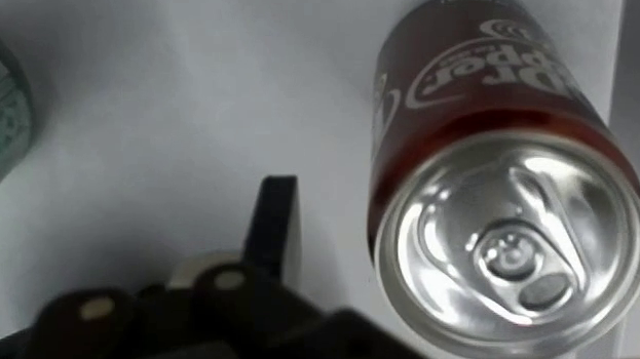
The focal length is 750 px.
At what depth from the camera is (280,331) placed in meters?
0.101

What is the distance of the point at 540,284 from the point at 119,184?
16.7 cm

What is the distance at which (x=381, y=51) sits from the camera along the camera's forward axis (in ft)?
0.769

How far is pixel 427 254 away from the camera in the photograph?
0.147m

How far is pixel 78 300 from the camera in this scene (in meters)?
0.111

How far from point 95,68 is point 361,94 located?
0.289 feet

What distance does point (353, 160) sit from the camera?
0.257 meters

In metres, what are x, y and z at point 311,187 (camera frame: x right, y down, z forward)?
(-0.003, 0.002, 0.263)

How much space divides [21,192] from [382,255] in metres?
0.173

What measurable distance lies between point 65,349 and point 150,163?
16.8 cm

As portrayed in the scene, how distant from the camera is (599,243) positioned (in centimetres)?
14.4

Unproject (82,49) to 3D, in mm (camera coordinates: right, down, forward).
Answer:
(-77, -43, 247)

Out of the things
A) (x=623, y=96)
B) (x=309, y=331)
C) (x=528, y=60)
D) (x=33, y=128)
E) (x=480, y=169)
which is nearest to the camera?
(x=309, y=331)

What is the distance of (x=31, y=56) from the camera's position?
0.249 metres

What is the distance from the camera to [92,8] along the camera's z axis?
0.786 feet

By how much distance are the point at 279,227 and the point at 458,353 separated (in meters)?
0.050

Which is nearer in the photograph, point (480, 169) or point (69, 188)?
point (480, 169)

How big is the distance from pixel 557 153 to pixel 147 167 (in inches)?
6.51

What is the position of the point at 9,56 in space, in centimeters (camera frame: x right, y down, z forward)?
(-10.1, -4.0, 24.8)

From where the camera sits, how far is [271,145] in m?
0.257

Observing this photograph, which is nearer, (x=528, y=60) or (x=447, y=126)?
(x=447, y=126)

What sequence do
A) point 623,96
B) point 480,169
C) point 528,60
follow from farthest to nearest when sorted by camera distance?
point 623,96 > point 528,60 > point 480,169

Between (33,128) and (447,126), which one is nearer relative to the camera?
(447,126)
